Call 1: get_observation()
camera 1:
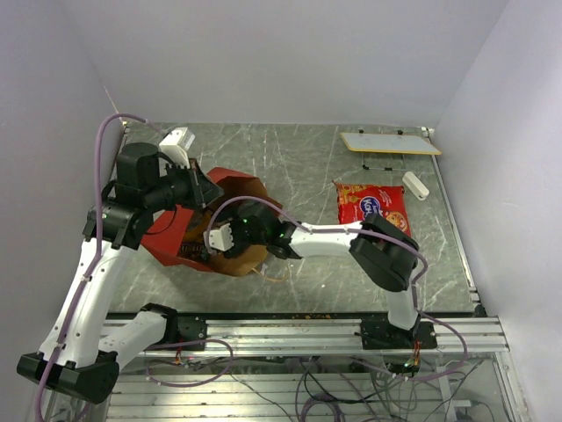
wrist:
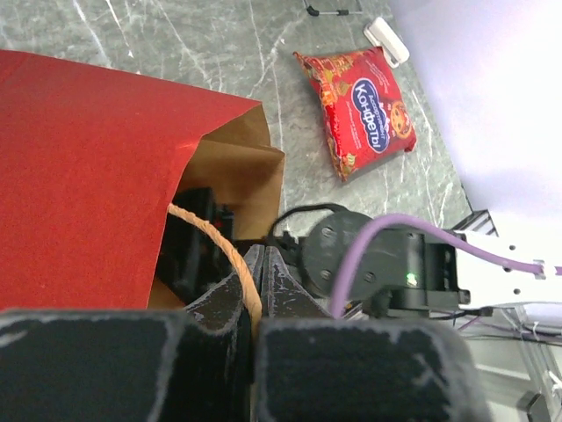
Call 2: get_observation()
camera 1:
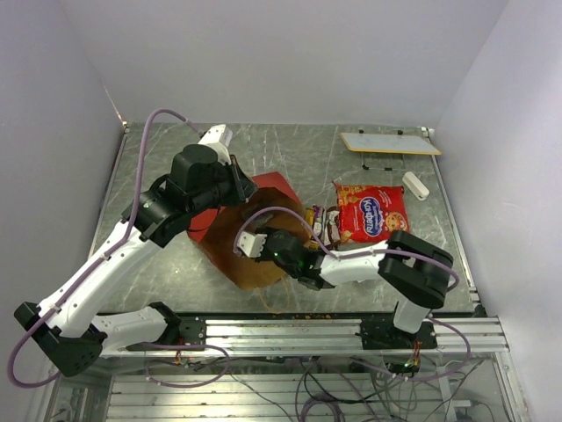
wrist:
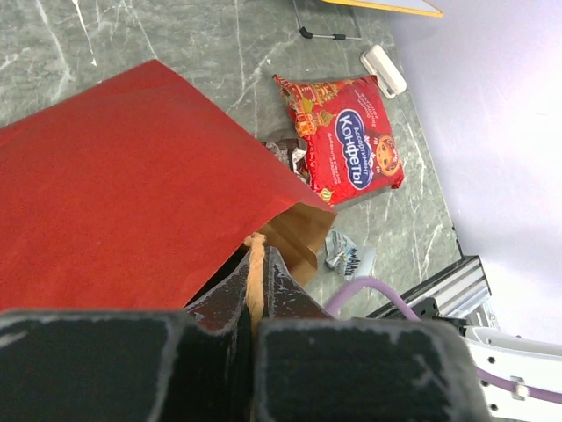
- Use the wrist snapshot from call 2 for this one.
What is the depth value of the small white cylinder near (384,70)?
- Around 25.8 inches
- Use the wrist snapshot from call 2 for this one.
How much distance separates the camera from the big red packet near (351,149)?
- Around 21.0 inches
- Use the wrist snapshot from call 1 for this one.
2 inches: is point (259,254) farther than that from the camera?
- Yes
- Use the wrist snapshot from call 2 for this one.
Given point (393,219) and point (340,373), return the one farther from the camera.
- Point (393,219)
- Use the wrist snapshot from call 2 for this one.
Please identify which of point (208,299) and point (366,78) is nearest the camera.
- Point (208,299)
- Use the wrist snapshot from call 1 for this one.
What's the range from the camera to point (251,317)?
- Around 3.1 inches
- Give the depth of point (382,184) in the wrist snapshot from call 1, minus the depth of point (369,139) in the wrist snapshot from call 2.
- 3.7 inches
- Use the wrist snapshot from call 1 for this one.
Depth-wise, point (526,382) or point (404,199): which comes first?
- Point (404,199)
